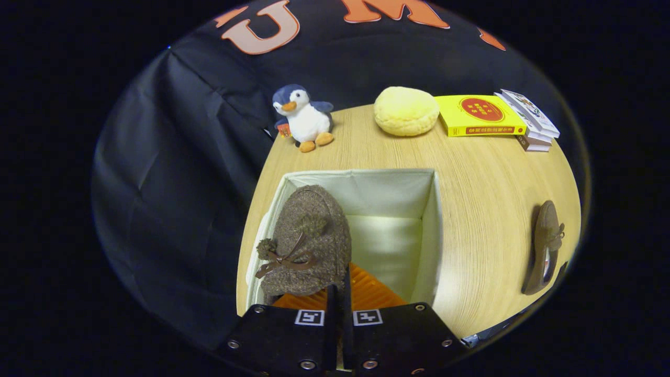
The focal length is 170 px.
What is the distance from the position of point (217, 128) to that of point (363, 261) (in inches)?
33.49

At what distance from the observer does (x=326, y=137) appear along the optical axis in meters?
0.454

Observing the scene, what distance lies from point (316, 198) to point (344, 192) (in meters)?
0.088

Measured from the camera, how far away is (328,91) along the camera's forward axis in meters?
0.549

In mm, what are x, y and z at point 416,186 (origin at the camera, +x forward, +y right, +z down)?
(189, 91, -12)

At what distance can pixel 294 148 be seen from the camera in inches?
20.71

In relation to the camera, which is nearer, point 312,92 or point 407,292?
point 407,292

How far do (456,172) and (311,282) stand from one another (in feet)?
1.199

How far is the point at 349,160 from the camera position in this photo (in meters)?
0.425

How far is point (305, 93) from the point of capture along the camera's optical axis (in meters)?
0.366

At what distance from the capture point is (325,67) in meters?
0.439

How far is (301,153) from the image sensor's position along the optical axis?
19.80 inches

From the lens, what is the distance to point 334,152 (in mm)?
457

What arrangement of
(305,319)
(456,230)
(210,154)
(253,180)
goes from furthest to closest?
1. (253,180)
2. (210,154)
3. (456,230)
4. (305,319)

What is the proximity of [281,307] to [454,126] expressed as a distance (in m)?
0.472

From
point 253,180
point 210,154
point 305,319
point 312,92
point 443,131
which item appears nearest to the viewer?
point 305,319

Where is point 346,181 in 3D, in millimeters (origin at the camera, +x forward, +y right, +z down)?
(211, 9, -20)

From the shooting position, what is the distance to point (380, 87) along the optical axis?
48.3 cm

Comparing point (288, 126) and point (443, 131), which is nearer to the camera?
point (443, 131)

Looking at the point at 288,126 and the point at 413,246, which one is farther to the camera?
the point at 288,126

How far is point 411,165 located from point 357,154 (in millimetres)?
142

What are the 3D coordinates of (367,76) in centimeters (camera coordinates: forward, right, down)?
(45.1, 9.7, -47.4)

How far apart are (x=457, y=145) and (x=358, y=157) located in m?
0.257
